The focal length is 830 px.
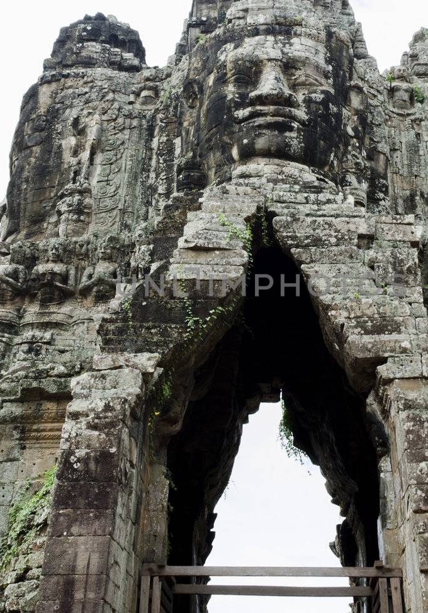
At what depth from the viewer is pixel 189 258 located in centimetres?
876

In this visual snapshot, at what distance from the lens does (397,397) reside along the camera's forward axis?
7.53 meters

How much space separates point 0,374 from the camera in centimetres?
1126

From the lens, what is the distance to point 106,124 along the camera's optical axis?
14.1m

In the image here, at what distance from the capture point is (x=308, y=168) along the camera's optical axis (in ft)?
36.0

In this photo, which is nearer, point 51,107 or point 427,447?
point 427,447

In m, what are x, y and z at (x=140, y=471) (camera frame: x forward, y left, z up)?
(8.04, 0.70, -1.57)

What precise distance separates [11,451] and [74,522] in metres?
3.84

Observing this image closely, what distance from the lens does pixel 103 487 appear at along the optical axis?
7132mm

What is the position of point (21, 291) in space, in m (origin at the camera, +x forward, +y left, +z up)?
(12.18, 2.77, 0.23)

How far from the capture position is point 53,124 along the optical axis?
47.2 ft

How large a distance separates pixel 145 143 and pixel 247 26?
2709 mm

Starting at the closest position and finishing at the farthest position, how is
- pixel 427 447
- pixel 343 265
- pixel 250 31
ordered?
1. pixel 427 447
2. pixel 343 265
3. pixel 250 31

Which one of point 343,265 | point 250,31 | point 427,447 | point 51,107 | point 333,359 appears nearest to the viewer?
point 427,447

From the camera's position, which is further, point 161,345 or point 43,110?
point 43,110

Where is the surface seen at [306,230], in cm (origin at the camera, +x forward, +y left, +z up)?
(899, -101, 82)

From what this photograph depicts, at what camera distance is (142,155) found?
13852 mm

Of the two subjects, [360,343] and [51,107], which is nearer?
[360,343]

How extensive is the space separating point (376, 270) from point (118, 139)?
266 inches

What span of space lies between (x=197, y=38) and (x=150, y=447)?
8241 mm

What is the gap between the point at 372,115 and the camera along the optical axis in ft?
44.9

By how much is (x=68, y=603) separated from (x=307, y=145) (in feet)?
22.1

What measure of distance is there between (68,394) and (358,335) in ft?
14.1
